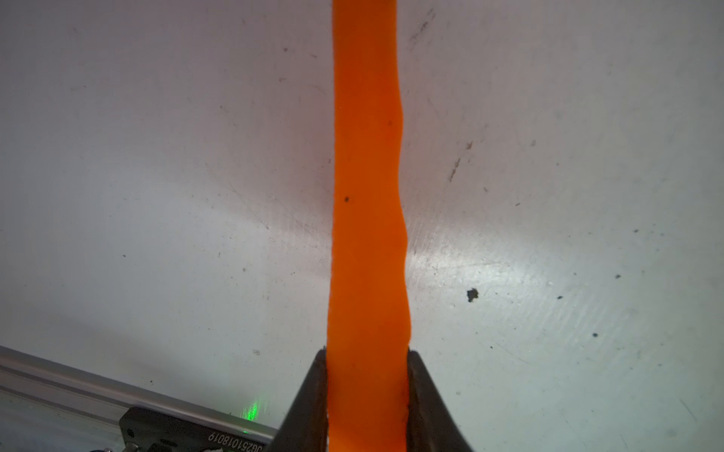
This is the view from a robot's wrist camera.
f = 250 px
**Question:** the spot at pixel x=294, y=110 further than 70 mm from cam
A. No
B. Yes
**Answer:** B.

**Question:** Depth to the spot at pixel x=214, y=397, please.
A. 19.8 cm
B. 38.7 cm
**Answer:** A.

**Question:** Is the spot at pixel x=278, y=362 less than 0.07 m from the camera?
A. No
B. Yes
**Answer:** A.

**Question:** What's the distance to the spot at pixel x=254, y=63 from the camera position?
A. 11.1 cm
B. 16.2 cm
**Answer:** A.

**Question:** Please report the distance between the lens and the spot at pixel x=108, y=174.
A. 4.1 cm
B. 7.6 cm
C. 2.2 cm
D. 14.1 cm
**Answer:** D.

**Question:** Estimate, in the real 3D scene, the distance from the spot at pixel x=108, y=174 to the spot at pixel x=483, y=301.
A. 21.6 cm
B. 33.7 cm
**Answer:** A.

